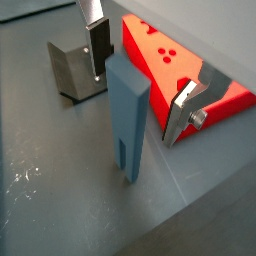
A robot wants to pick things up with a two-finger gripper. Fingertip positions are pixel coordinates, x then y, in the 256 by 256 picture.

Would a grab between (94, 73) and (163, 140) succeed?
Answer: Yes

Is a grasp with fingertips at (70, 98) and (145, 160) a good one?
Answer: No

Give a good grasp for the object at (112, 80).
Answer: [[95, 74], [161, 138]]

